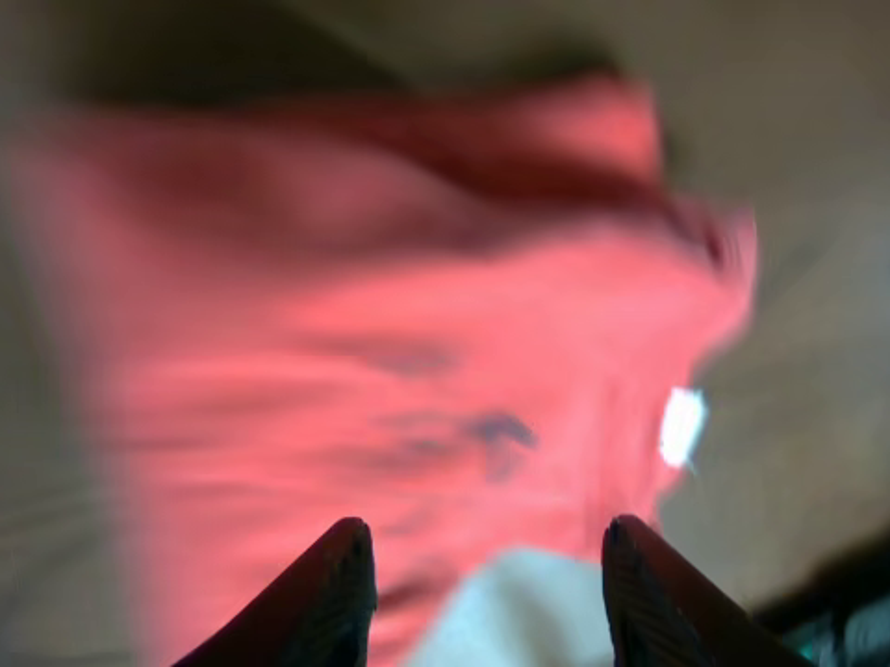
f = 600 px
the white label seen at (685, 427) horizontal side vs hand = right
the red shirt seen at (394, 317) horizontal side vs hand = left
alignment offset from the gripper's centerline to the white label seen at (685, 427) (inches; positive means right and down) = [3.6, 3.7]
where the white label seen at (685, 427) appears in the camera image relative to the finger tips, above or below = above
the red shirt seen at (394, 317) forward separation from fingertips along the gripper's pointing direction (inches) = 5.1
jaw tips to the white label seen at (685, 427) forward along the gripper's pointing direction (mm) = 167
